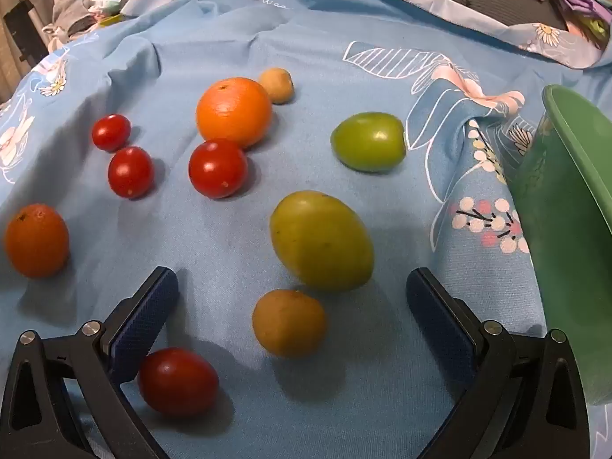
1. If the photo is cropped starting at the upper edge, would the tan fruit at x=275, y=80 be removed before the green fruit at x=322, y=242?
Yes
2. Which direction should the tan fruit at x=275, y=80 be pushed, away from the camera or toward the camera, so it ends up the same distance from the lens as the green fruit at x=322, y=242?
Toward the camera
